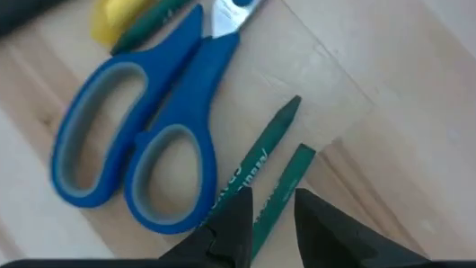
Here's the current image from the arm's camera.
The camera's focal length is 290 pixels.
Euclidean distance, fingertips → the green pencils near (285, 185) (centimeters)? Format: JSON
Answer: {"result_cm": 1.7}
